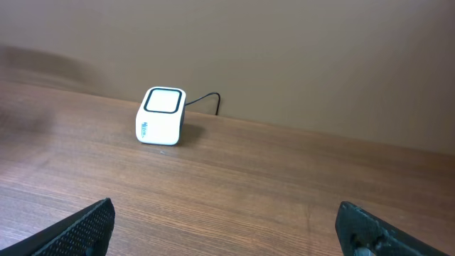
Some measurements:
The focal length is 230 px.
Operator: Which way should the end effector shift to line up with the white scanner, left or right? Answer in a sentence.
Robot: It's left for the white scanner.
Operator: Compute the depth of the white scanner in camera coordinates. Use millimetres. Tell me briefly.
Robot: Estimated at 465 mm.
